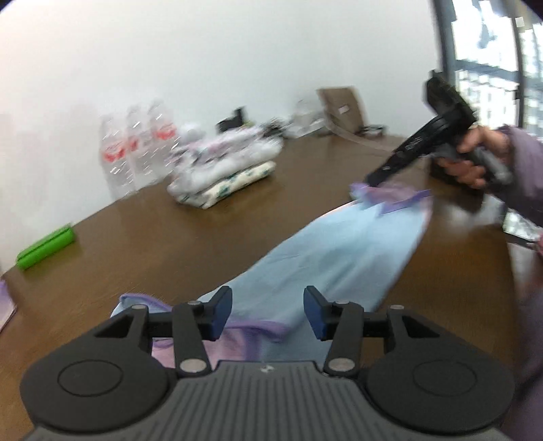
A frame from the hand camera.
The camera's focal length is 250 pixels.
**Find any garment. Give the pixel, then the depth in cm. It may not be in the frame, in which case answer "absent".**
(343, 251), 28 centimetres

